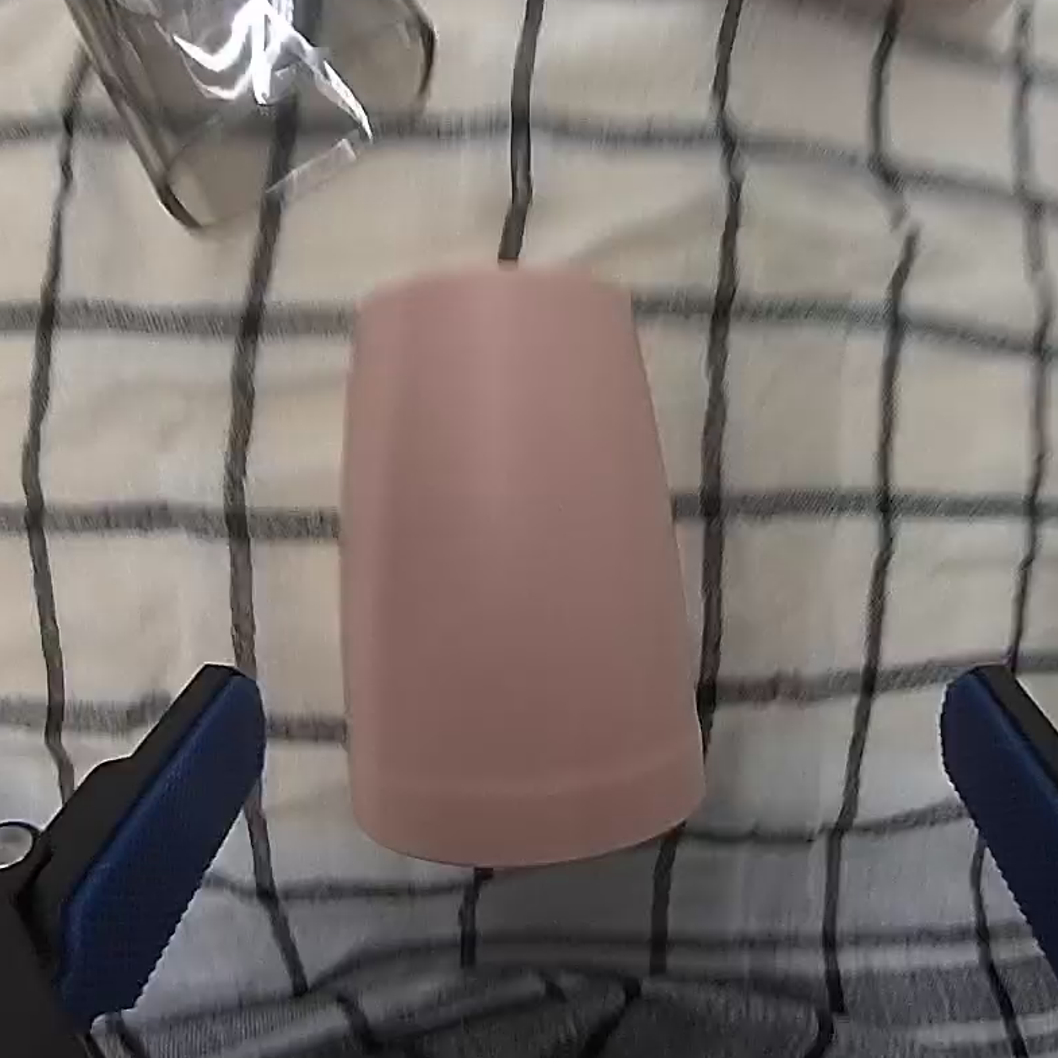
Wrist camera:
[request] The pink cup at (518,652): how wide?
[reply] approximately 6.4 centimeters
